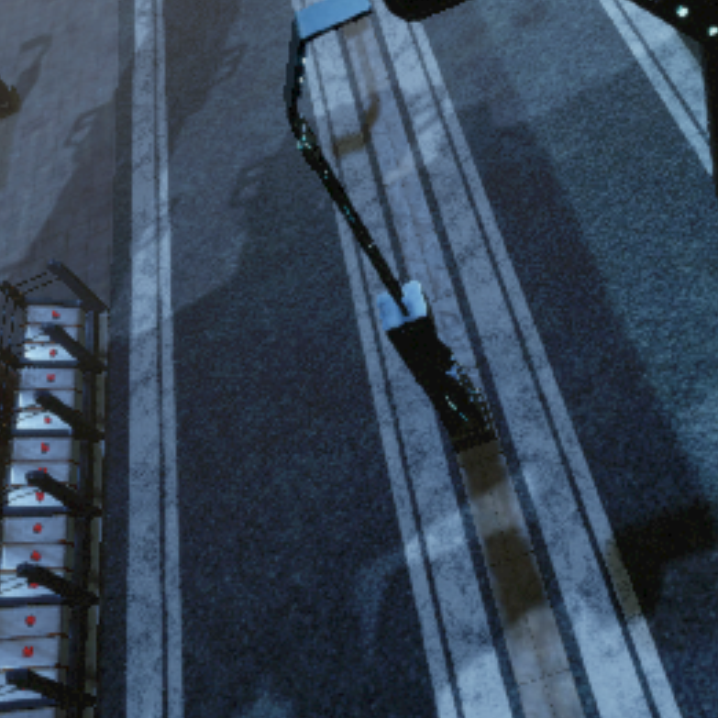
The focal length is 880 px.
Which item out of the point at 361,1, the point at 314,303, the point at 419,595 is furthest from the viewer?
the point at 314,303

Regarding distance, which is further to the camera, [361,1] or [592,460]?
[592,460]

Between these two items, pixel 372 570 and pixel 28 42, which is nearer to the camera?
pixel 372 570

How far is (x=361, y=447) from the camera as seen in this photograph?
10.9m

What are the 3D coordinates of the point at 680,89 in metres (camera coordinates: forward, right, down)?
(12.02, 4.60, -3.85)

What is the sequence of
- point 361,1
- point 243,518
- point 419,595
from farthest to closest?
point 243,518 > point 419,595 > point 361,1

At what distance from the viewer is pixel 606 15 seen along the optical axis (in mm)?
13469

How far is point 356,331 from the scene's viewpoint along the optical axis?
12.0 meters

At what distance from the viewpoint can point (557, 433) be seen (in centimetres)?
996

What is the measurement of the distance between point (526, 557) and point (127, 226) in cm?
922

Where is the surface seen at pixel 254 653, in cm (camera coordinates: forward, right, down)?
(1002, -111, 323)

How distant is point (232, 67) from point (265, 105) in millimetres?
1666

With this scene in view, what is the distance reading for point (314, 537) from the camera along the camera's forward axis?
10496 millimetres

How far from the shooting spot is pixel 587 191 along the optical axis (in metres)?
11.7

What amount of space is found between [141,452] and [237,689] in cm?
372

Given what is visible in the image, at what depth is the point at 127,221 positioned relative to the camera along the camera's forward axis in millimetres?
15247

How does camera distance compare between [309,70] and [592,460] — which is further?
[309,70]

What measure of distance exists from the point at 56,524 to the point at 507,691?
6.15 meters

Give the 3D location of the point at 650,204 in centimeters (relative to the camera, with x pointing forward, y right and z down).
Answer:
(1116, 384, -203)

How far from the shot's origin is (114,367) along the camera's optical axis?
13.4m

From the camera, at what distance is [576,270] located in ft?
36.3

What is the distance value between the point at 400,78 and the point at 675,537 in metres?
9.11

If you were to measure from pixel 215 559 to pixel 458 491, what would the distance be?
121 inches
